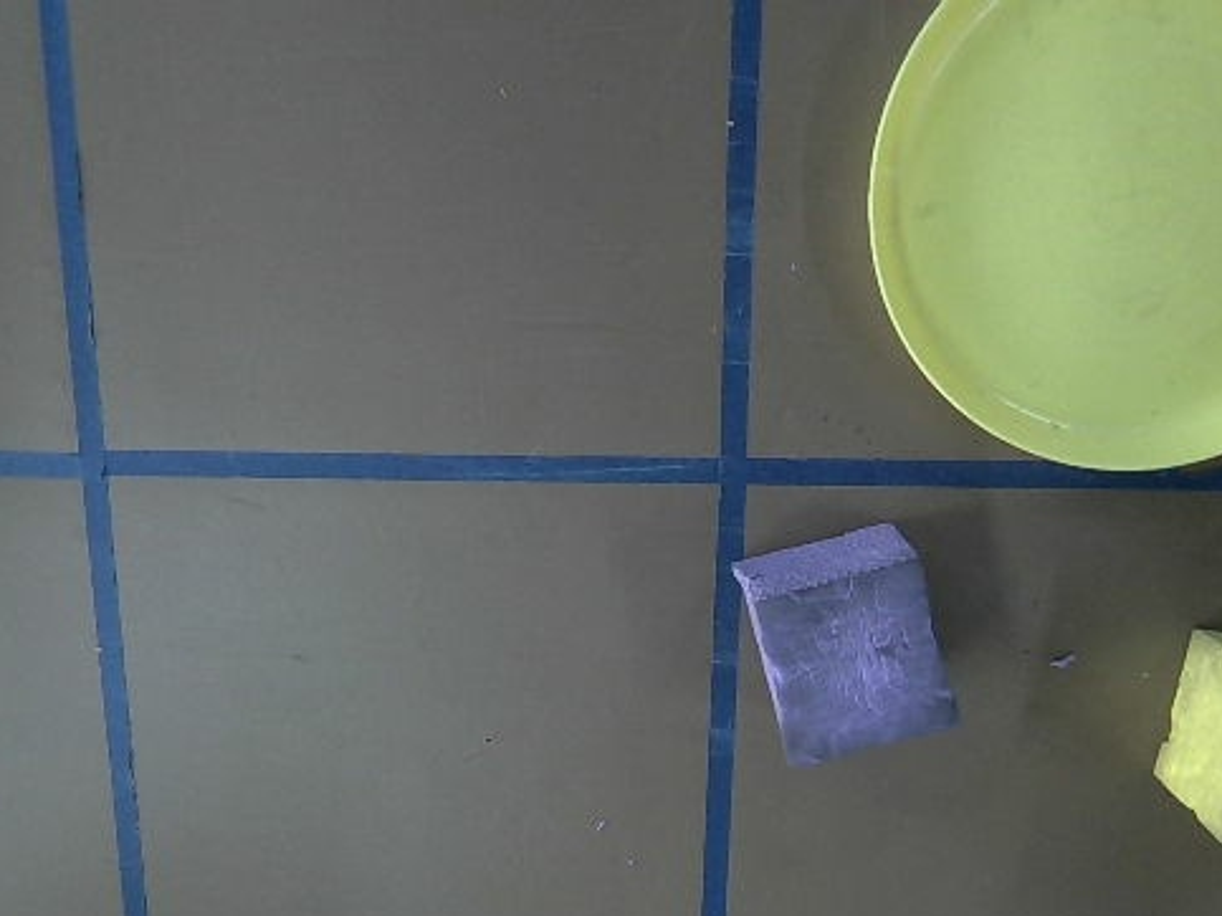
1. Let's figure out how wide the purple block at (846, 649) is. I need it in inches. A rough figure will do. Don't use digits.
two inches
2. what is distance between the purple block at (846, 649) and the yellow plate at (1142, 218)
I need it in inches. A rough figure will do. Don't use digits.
seven inches
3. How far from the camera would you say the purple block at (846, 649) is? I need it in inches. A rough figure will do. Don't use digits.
fifteen inches
